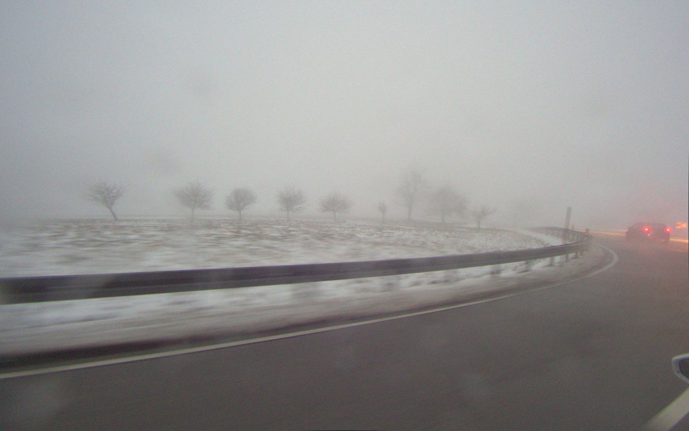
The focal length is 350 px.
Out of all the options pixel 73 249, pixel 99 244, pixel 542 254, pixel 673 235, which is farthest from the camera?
pixel 673 235

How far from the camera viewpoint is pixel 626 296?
768 centimetres

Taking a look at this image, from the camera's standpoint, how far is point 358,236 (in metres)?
24.0

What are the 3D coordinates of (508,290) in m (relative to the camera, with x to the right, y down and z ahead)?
(3.69, 1.60, 8.09)

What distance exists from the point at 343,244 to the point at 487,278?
9691mm

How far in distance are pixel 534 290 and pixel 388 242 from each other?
12.2m

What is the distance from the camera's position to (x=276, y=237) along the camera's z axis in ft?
64.9

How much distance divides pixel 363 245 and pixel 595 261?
985 centimetres

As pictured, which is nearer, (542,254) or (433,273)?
(542,254)

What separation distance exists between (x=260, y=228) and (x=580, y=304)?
20954 millimetres

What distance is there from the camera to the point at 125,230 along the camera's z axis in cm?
2030

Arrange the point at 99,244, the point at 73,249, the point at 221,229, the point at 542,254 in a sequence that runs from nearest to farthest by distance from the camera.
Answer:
the point at 542,254 → the point at 73,249 → the point at 99,244 → the point at 221,229

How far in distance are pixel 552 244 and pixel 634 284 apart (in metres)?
3.57

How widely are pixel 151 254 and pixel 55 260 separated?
2.35 metres

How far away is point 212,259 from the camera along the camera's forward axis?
426 inches

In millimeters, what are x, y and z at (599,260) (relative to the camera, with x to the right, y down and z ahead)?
(10246, 1669, 14323)

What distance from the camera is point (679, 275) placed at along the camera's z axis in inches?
417

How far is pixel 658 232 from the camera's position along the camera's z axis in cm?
2558

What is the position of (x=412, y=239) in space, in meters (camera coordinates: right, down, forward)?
(4.25, 1.33, 22.96)

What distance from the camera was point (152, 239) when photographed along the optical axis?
48.5 ft

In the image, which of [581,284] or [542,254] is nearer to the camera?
[581,284]

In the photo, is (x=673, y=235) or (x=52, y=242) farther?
(x=673, y=235)

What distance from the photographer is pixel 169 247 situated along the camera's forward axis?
1345 cm
